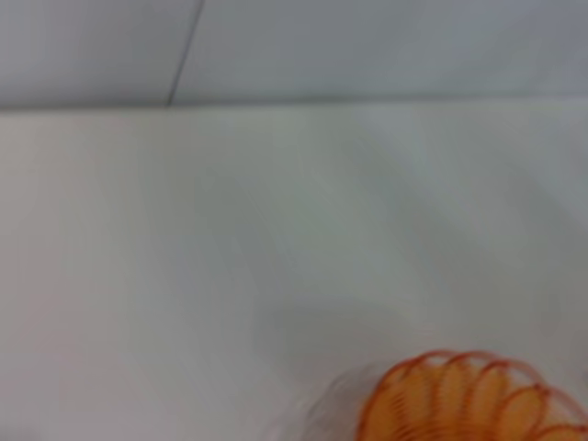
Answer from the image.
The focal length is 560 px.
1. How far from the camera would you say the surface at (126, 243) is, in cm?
Roughly 34.9 centimeters.
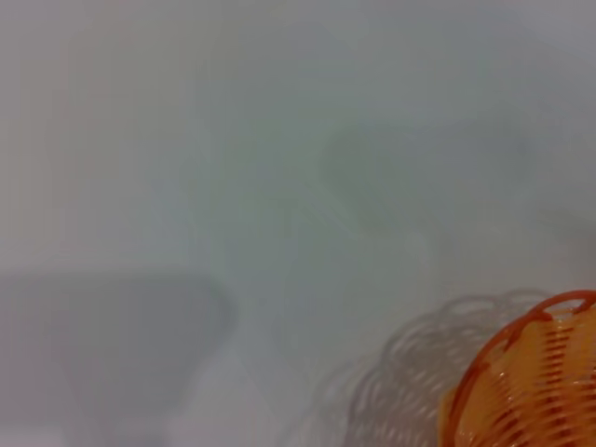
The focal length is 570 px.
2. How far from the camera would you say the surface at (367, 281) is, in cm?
Roughly 23.5 centimeters.
